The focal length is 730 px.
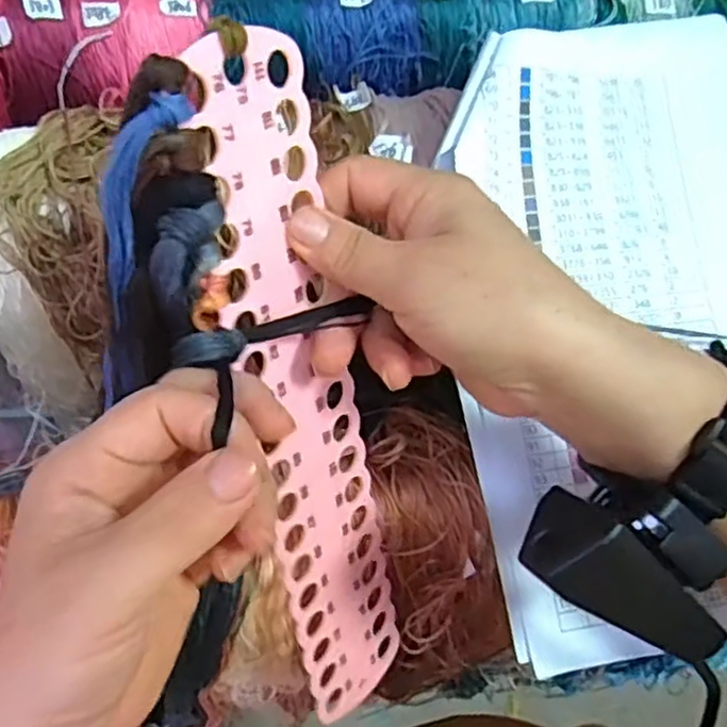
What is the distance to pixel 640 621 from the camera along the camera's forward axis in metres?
0.245

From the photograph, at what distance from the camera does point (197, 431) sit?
206 mm

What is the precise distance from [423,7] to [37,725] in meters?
0.529

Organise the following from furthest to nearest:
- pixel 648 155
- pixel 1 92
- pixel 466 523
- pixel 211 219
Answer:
1. pixel 1 92
2. pixel 648 155
3. pixel 466 523
4. pixel 211 219

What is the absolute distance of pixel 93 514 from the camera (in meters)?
0.203

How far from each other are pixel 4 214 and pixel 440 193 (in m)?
0.205

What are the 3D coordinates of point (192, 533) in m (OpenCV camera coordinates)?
(-0.045, 0.044, 0.187)

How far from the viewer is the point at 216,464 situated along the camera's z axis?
0.645ft

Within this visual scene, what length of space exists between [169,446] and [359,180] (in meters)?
0.120

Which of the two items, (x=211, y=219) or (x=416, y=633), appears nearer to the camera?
(x=211, y=219)

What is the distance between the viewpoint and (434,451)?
35.9 cm

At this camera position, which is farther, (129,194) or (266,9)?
(266,9)

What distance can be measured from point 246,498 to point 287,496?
0.098 meters

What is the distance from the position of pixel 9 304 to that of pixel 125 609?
23.1cm

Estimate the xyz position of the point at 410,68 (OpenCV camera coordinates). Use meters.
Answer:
(0.034, -0.226, 0.564)

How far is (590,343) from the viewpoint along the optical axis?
0.239 m

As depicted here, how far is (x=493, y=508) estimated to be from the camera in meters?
0.340

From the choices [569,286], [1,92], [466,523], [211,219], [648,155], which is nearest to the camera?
[211,219]

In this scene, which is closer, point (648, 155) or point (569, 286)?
point (569, 286)

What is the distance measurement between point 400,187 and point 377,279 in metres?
0.037

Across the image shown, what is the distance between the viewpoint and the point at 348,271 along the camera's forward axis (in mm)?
253

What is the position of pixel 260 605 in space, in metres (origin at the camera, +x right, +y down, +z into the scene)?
(-0.047, 0.107, 0.324)

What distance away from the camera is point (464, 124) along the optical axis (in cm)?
35.4
